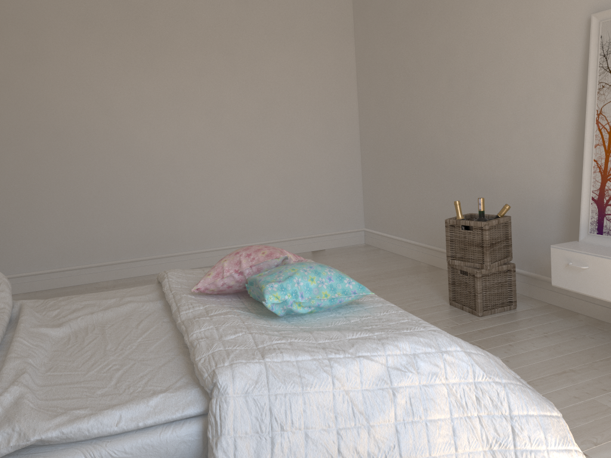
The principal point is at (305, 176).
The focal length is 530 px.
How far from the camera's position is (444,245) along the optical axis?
4.05 metres

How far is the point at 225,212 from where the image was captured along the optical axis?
4.71 meters

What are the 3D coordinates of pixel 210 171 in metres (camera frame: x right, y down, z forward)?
(-0.84, -0.04, 4.64)

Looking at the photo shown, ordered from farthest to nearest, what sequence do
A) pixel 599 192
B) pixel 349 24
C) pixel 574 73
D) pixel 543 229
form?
pixel 349 24 > pixel 543 229 > pixel 574 73 > pixel 599 192

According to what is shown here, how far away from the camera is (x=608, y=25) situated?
261 cm

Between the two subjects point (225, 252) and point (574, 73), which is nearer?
point (574, 73)

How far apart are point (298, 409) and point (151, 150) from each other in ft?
11.7

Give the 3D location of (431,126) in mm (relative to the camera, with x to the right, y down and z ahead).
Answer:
(976, -388, 4090)

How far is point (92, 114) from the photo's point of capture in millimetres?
4267

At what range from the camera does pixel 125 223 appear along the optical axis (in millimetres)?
4394

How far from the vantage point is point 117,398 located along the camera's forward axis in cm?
122

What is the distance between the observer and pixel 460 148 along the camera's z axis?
379cm

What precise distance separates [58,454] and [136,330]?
1.94 ft

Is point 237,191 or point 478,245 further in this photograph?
point 237,191

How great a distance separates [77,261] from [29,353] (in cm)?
302

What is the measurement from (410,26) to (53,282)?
3509 millimetres

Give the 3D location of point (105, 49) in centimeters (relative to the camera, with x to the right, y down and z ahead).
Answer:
(-163, -103, 429)

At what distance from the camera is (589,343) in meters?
2.52

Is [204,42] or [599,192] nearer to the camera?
[599,192]

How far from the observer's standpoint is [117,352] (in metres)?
1.50

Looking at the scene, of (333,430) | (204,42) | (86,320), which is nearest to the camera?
(333,430)

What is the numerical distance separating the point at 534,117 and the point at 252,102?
97.8 inches

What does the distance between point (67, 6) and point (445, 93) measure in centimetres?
303
